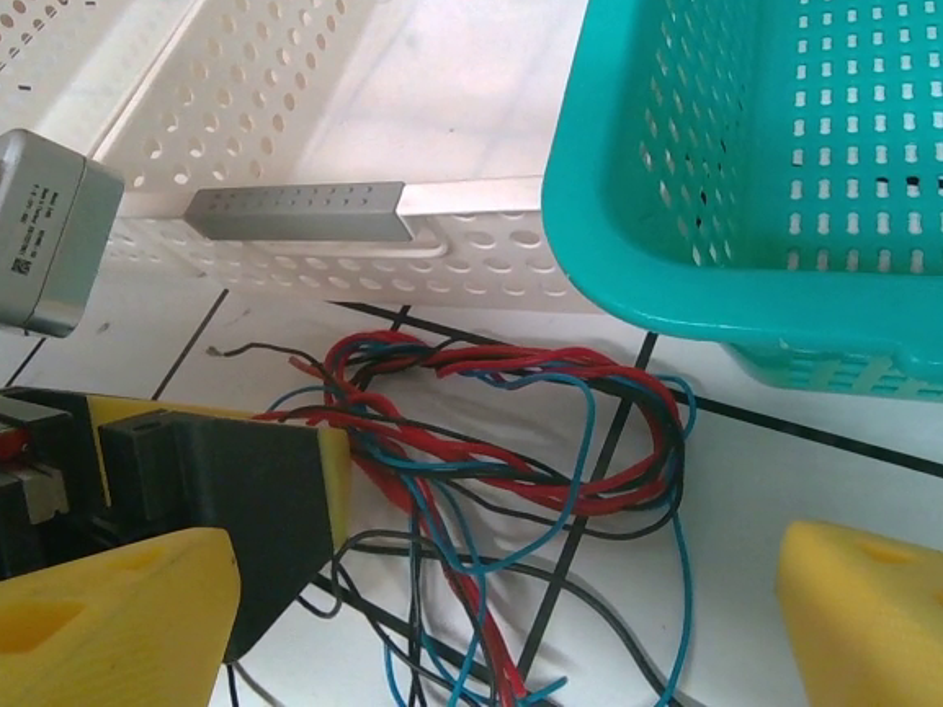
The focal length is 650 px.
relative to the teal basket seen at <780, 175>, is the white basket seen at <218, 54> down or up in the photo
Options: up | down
up

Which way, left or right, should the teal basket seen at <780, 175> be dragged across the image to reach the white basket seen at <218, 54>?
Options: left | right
left

